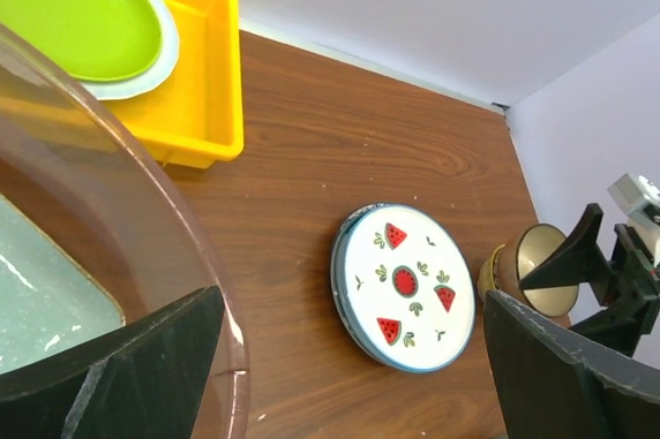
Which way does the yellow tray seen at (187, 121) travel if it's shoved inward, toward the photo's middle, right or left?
right
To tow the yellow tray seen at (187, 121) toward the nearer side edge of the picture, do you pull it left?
yes
